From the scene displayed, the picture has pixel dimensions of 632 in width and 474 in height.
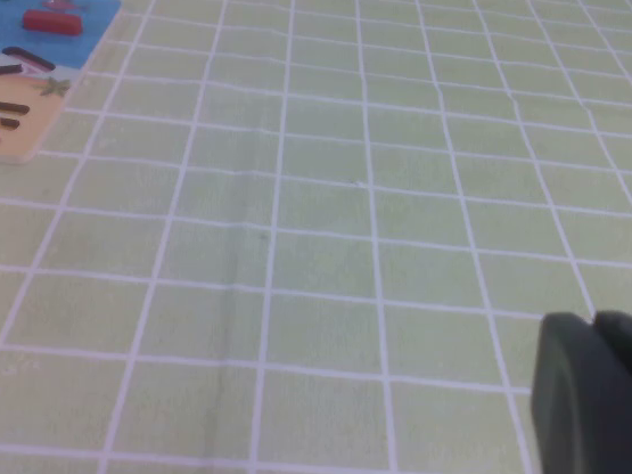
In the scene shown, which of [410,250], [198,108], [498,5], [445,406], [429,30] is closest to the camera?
[445,406]

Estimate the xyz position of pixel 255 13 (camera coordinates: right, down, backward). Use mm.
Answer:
(-42, -156, -478)

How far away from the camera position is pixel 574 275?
31.7 cm

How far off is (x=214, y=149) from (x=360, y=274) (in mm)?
109

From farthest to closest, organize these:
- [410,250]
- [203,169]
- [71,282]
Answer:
1. [203,169]
2. [410,250]
3. [71,282]

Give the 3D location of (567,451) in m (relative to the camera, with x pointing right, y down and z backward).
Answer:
(0.019, 0.016, -0.051)

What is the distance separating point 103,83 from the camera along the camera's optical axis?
38.8 cm

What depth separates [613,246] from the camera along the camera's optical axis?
1.101 ft

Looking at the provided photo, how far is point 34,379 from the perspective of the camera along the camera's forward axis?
242mm

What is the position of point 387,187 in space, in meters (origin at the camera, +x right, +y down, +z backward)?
(0.037, -0.025, -0.349)

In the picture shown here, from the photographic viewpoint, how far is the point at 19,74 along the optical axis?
0.379 meters

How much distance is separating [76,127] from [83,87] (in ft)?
0.127

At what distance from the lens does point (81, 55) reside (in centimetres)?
40.1

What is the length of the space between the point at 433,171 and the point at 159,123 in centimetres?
14.7

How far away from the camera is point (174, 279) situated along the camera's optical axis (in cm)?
28.5

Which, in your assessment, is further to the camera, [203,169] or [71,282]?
[203,169]

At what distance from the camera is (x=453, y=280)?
30.4cm

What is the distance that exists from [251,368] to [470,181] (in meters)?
0.168

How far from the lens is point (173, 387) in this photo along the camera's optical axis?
0.809 feet

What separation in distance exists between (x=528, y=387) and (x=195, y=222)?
6.23 inches

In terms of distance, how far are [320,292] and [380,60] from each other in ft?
0.705

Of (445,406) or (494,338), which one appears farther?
(494,338)

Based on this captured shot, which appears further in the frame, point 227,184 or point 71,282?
point 227,184
